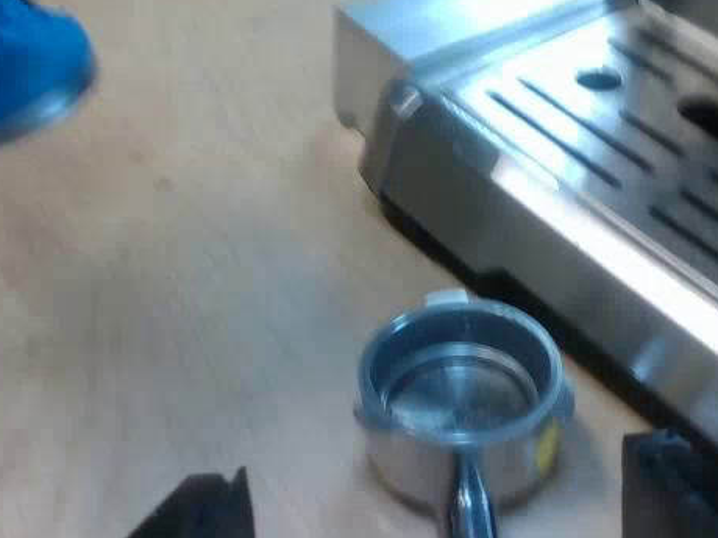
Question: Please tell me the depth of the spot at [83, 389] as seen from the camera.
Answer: Depth: 319 millimeters.

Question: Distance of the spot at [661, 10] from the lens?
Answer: Approximately 391 millimeters.

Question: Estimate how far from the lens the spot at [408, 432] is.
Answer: Roughly 260 millimeters.

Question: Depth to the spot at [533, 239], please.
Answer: Roughly 311 millimeters from the viewpoint.

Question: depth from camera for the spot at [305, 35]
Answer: The depth is 484 millimeters.

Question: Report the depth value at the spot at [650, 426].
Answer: 308 millimeters from the camera.

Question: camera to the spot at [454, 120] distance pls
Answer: Maybe 337 millimeters.

